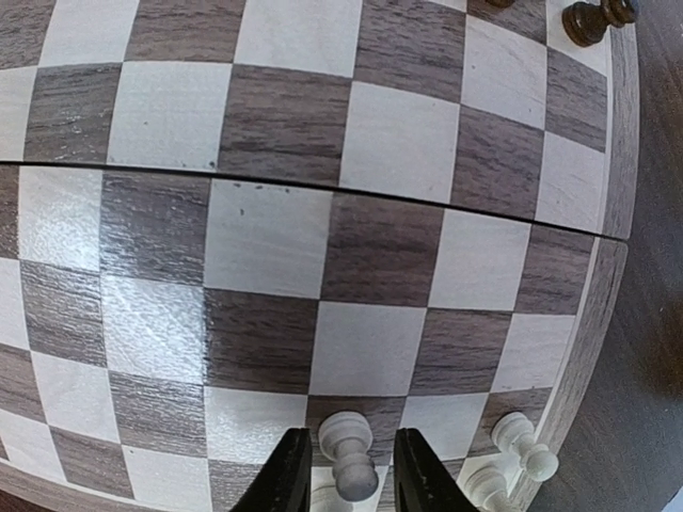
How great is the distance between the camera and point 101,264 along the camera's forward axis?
82mm

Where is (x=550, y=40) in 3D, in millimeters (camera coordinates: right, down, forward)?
(67, -70, 92)

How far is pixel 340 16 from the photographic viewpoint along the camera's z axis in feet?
0.267

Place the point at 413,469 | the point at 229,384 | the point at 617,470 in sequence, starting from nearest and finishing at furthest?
the point at 413,469 < the point at 229,384 < the point at 617,470

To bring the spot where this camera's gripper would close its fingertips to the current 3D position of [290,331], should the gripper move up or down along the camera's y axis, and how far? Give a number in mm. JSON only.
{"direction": "up", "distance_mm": 34}

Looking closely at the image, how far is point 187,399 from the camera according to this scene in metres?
0.094

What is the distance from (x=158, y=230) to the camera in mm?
84

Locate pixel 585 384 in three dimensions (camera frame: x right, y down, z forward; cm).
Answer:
(9.8, 5.4, 12.0)

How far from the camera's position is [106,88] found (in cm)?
7.4

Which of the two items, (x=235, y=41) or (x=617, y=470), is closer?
(x=235, y=41)

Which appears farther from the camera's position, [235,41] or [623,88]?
[623,88]

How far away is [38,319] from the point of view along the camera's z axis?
81mm

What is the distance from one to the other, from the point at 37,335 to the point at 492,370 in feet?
0.482

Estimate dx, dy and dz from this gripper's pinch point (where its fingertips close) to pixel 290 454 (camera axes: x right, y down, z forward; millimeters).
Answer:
(-15, -6, -15)

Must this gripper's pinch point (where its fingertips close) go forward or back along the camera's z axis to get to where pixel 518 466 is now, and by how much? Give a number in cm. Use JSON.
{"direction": "forward", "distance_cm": 3.1}

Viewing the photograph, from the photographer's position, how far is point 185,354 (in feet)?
0.299

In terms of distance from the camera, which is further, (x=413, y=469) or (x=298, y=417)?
(x=298, y=417)

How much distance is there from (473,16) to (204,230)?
9.7cm

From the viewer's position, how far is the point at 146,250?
0.084 meters

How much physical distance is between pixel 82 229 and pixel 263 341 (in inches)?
2.32

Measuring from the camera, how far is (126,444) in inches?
3.66

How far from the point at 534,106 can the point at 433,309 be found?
0.070 meters

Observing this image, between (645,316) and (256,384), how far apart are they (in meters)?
0.205

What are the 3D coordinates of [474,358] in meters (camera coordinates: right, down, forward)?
(0.040, 0.034, 0.107)

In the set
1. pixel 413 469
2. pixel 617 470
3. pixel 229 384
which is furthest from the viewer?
pixel 617 470

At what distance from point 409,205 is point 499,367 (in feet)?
0.207

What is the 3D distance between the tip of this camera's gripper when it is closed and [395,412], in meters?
0.020
